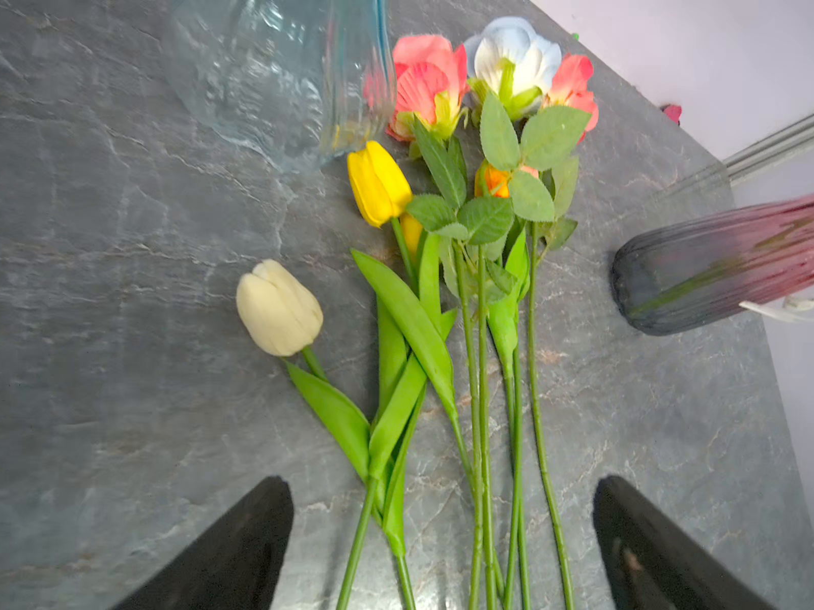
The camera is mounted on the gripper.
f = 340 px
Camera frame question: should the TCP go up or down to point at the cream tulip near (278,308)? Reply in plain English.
Move the hand up.

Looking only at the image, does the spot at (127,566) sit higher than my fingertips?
No.

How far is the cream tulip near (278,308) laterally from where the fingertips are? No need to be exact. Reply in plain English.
Roughly 0.07 m to the left.

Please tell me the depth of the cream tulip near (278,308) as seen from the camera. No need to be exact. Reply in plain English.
Roughly 0.16 m.

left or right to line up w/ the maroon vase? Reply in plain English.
Right.

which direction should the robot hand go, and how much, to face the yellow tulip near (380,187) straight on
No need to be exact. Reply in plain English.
0.03 m to the left and 0.05 m up to line up with the yellow tulip near (380,187).

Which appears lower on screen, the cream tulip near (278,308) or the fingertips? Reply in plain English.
The fingertips are lower in the photo.

